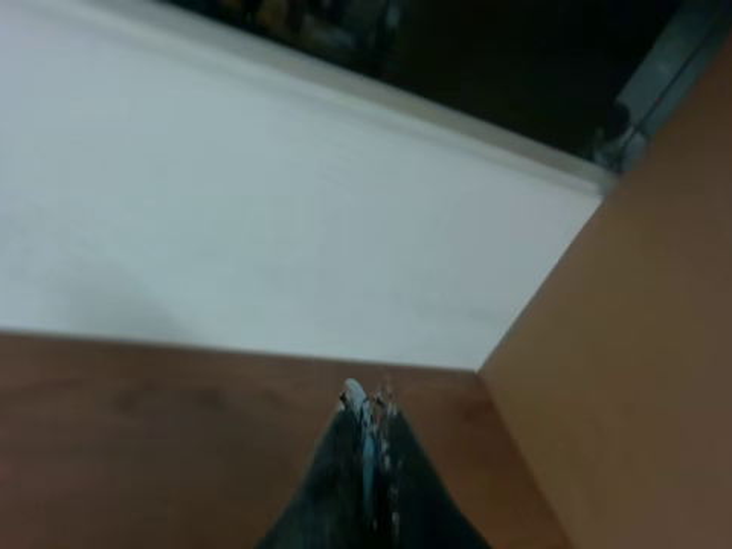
Q1. what depth is the point at (421, 48) at
(in cm) No need to be exact. Spell it out.
A1. sixty-four centimetres

Q2. what depth is the point at (205, 131) at
(in cm) No need to be exact. Spell it out.
A2. forty-eight centimetres

Q3. what depth is the point at (427, 334) at
(in cm) No need to be exact. Spell it out.
A3. seventy-seven centimetres

Q4. what depth is the point at (671, 412) at
(in cm) No need to be exact. Spell it out.
A4. fifty-seven centimetres

